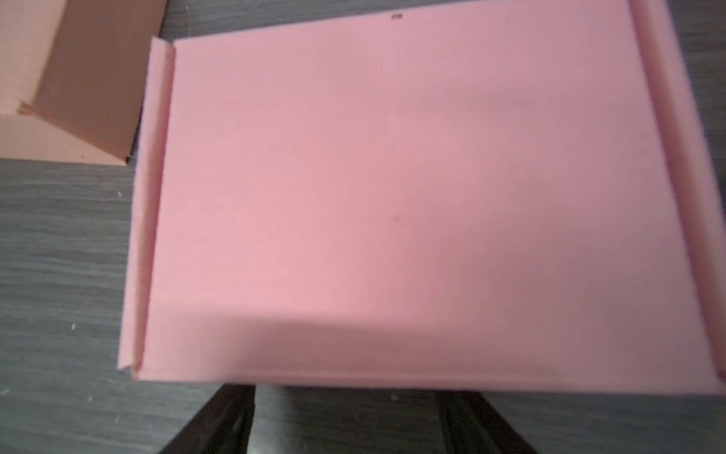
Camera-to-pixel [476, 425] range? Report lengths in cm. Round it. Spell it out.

six centimetres

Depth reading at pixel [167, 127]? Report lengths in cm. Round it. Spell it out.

nine centimetres

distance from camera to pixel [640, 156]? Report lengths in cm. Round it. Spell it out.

seven centimetres

